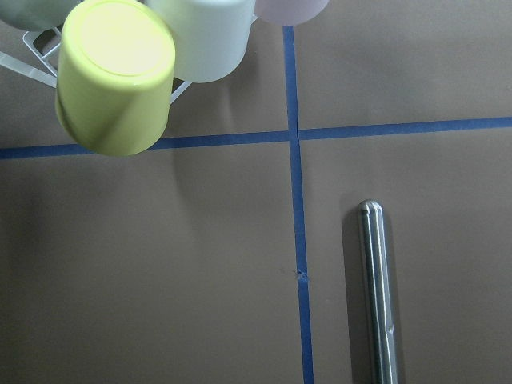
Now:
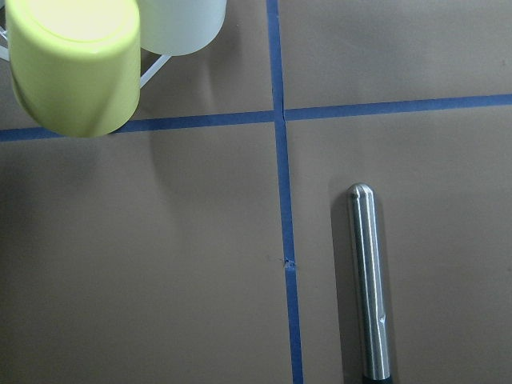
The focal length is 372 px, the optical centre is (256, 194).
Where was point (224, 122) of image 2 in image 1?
[242, 141]
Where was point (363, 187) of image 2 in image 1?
[373, 203]
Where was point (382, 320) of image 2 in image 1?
[390, 331]
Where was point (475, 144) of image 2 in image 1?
[480, 164]
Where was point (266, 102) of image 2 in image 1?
[281, 123]
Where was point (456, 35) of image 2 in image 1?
[461, 62]
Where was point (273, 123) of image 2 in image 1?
[288, 142]
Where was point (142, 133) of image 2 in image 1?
[165, 150]
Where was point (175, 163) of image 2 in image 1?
[196, 179]
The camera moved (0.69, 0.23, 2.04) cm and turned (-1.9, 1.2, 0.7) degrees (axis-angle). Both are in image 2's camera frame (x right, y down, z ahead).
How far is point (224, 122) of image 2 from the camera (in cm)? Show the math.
Match in image 1: (242, 141)
Lens distortion: small
Corrected for the turn = (242, 141) rotated by (1.9, -1.2, -0.7) degrees = (233, 129)
Shift in x = 233 − 224 = 9 px, too small to triangulate
Depth by eye ≈ 32.3 cm
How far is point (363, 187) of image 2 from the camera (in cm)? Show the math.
Match in image 1: (373, 203)
Lens distortion: small
Corrected for the turn = (373, 203) rotated by (1.9, -1.2, -0.7) degrees = (364, 189)
Shift in y = 189 − 187 = 2 px, too small to triangulate
Depth by eye ≈ 32.0 cm
